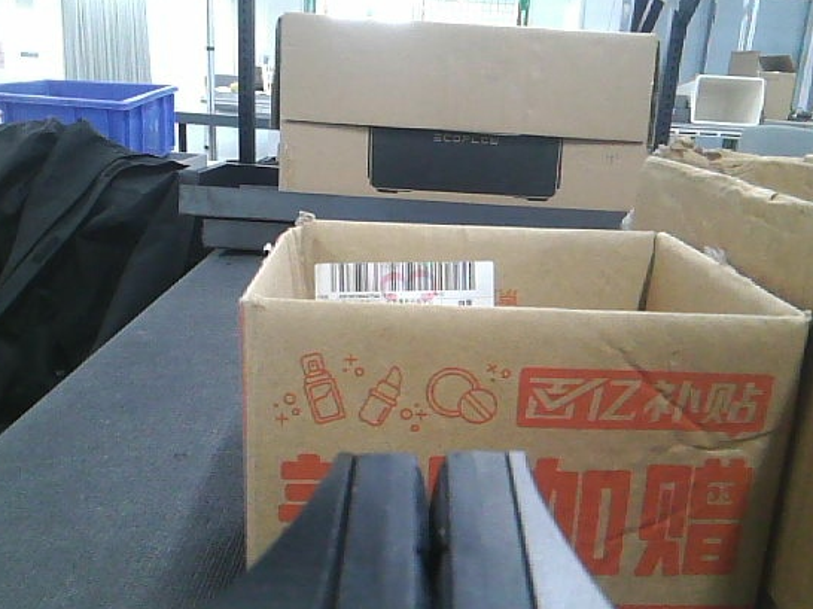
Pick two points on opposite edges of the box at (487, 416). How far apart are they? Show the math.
Physical size ≈ 20.2 cm
Endpoints: (245, 368), (778, 475)
Size in pixels = √((778 - 245)² + (475 - 368)²) = 544 px
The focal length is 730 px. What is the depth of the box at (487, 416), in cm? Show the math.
Depth = focal length × physical size / size in pixels = 730 × 20.2 / 544 = 27.1 cm
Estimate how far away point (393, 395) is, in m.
0.262
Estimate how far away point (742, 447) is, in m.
0.275
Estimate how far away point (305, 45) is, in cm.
89.3
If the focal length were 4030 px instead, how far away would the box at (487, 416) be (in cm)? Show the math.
Depth = focal length × physical size / size in pixels = 4030 × 20.2 / 544 = 149.6 cm
